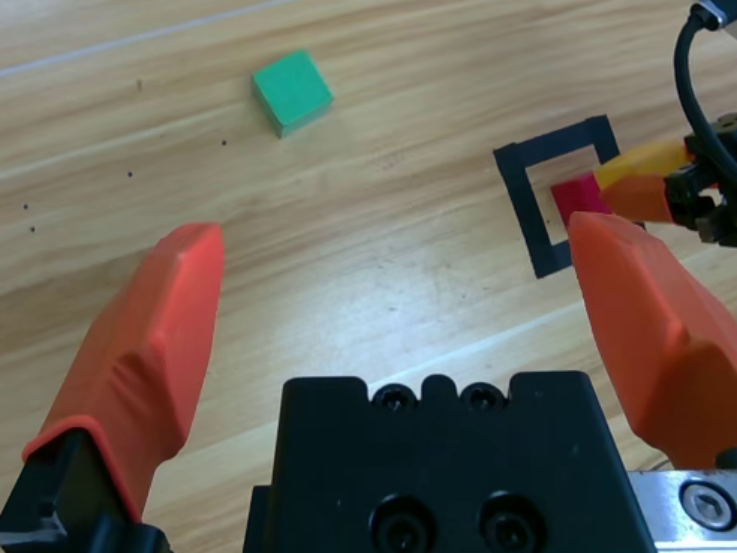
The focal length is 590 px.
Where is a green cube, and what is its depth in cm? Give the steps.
Location: (292, 90)
Edges: (276, 63), (309, 121)
Apparent size = √((309 − 276)² + (121 − 63)²) = 67 px
True size ≈ 4.4 cm
Distance = focal length × true size / apparent size = 590 × 4.4 / 67 = 38.7 cm
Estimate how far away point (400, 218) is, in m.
0.432
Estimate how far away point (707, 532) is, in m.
0.066
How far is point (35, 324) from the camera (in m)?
0.383
